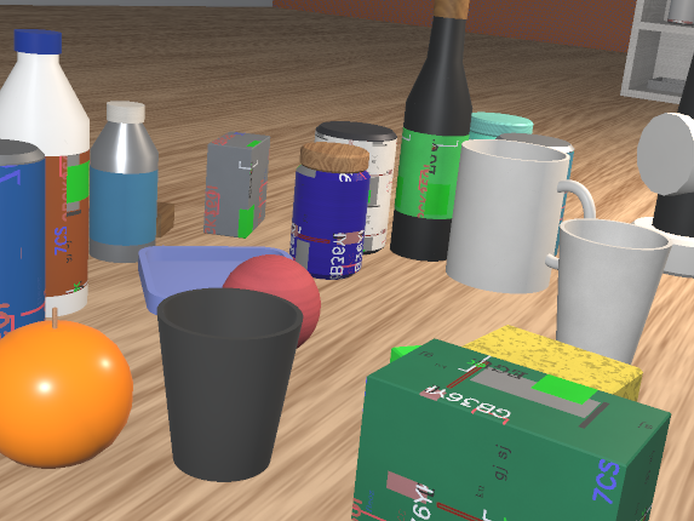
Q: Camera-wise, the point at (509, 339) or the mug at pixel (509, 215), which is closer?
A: The point at (509, 339)
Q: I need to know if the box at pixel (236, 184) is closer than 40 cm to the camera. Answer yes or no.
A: No
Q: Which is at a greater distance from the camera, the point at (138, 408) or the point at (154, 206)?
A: The point at (154, 206)
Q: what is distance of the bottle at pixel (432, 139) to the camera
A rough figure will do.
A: 85 cm
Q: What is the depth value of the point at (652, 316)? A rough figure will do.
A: 79 cm
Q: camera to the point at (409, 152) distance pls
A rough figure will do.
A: 86 cm
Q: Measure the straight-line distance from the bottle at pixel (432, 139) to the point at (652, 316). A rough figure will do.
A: 24 cm
